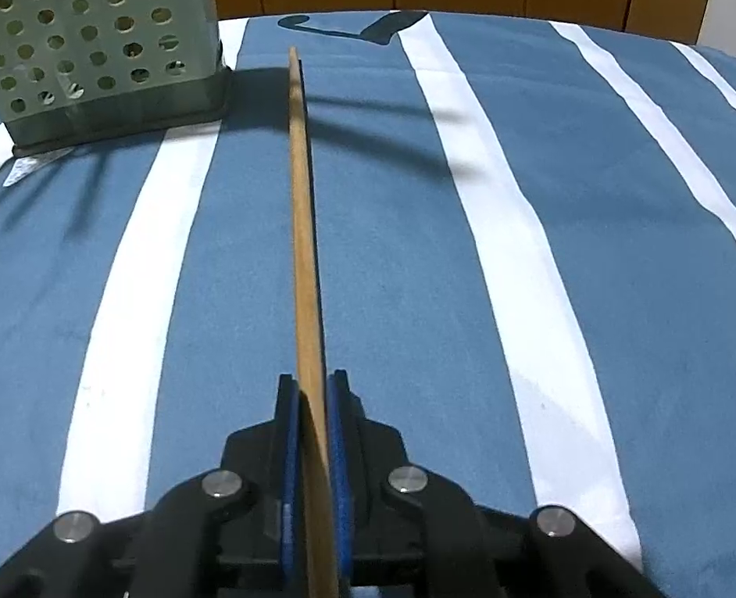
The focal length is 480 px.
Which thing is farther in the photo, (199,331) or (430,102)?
(430,102)

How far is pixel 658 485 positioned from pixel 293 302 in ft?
0.425

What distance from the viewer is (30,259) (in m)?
0.161

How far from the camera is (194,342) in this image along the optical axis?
14.3 centimetres

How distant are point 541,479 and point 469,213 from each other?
4.05 inches

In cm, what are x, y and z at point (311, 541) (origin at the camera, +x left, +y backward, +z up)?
(1.2, -10.2, -5.7)

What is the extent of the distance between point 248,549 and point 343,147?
175mm

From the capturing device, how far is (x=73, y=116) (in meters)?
0.198

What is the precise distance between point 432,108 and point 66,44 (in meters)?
0.182

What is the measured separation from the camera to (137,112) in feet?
0.677

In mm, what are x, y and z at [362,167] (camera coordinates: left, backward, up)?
(2, -196, 55)

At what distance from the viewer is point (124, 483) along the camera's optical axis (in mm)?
114

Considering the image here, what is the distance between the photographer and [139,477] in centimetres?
11.6

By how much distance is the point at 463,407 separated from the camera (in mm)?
133

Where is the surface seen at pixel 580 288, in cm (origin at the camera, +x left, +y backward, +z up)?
(-7.6, -15.9, 0.3)

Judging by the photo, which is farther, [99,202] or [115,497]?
[99,202]

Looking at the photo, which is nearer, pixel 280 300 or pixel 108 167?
pixel 280 300

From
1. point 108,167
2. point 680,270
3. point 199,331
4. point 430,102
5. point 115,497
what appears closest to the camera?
point 115,497

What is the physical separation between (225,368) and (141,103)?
0.150 m

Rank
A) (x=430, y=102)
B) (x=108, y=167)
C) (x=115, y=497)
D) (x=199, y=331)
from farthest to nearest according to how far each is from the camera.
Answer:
1. (x=430, y=102)
2. (x=108, y=167)
3. (x=199, y=331)
4. (x=115, y=497)

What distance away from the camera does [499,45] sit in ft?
0.919

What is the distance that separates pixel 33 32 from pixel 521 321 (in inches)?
9.39

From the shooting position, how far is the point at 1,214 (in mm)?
178
